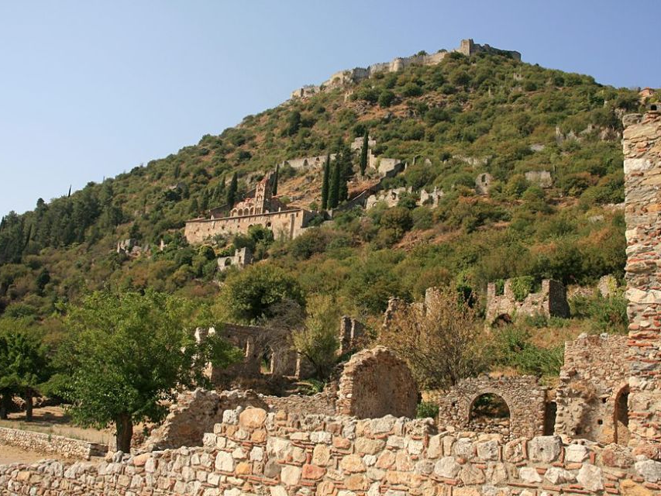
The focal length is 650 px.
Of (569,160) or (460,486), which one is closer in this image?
(460,486)

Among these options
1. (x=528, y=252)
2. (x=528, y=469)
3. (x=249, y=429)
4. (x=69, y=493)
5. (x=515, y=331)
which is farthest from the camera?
(x=528, y=252)

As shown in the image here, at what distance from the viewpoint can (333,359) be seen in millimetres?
31266

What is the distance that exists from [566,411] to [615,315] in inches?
747

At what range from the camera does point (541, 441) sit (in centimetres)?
497

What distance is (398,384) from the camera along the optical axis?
1507cm

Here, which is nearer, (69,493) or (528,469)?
(528,469)

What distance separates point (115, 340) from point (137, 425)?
3.24 meters

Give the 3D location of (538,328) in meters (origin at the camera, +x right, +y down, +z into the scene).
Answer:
(10.54, 4.10, 32.76)

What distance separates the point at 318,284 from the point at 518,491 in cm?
5038

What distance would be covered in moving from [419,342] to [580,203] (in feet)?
136

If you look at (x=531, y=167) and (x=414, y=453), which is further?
(x=531, y=167)

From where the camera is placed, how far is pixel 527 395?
15982 millimetres

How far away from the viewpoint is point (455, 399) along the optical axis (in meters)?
17.2

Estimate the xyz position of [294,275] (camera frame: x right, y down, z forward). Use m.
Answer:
(-3.17, 2.40, 56.64)

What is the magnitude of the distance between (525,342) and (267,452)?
24.5m

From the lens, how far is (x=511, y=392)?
638 inches

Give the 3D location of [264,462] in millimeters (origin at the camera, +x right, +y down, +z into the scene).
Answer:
(-663, 2156, 6556)

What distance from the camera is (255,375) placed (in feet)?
90.8

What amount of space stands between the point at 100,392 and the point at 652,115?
52.3 ft

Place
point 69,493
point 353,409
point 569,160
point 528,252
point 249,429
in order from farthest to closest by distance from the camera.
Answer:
point 569,160 → point 528,252 → point 353,409 → point 69,493 → point 249,429

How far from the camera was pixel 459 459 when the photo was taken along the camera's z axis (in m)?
5.31

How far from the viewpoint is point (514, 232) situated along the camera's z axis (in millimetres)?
56474
